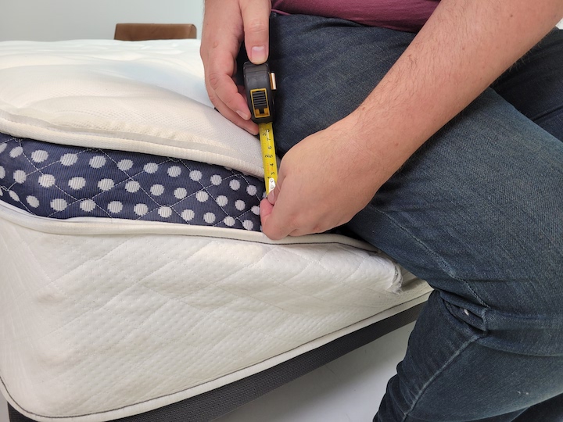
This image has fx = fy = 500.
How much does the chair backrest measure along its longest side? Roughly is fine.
around 0.4 meters
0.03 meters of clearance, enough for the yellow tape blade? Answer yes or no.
yes
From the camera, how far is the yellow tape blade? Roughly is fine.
around 0.7 meters
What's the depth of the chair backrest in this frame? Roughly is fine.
around 2.3 meters
